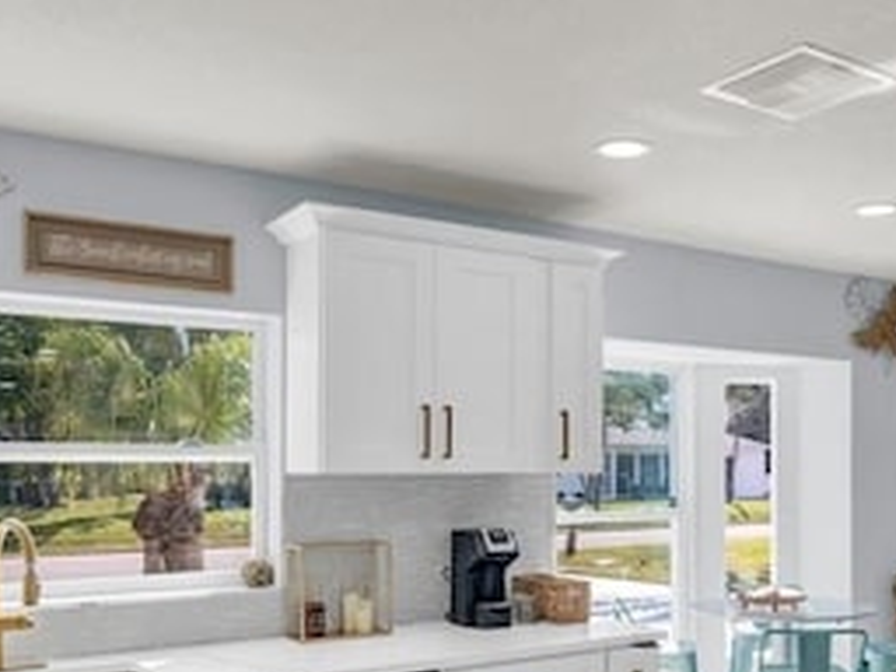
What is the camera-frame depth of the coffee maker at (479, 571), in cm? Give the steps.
Opposite edges: (484, 527), (484, 628)
True span parallel to the image plane ≈ 35.3 cm
Apparent span = 628 - 527 = 101 px
Focal length ≈ 1070 px
Distance = focal length * true span / apparent span = 1070 * 35.3 / 101 = 374.0 cm
